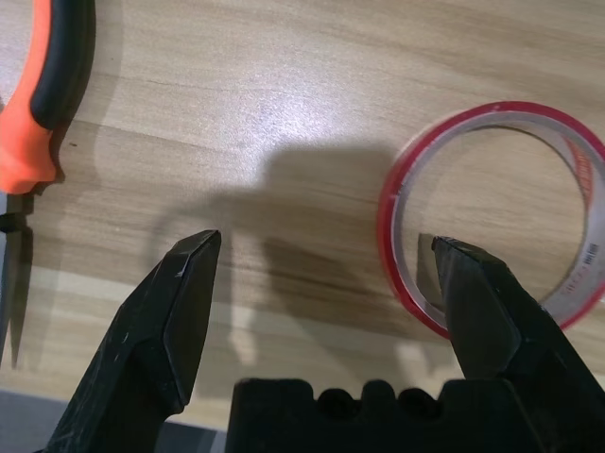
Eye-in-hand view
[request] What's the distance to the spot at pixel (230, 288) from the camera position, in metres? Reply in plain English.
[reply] That's 0.149 meters.
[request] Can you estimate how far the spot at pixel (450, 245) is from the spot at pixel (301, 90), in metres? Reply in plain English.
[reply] They're about 0.078 meters apart.
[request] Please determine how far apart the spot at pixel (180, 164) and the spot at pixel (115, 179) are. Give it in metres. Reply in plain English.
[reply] It's about 0.026 meters.
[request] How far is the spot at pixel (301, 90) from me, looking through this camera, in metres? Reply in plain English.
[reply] Depth: 0.141 meters.
